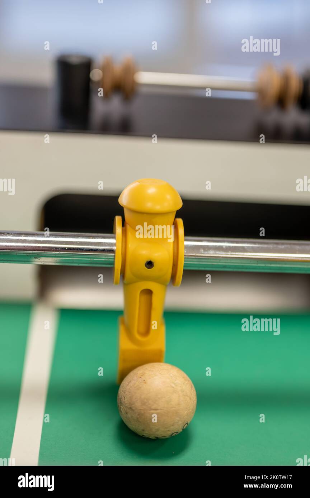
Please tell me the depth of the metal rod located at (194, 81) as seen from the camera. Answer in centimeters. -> 55.2 cm.
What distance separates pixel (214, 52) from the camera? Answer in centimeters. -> 66.7 cm.
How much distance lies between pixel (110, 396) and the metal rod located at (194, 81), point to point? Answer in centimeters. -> 25.1 cm.
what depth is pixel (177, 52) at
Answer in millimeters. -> 663 mm.
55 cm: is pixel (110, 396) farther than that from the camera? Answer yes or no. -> No.
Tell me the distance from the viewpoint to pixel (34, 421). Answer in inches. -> 14.9 in.
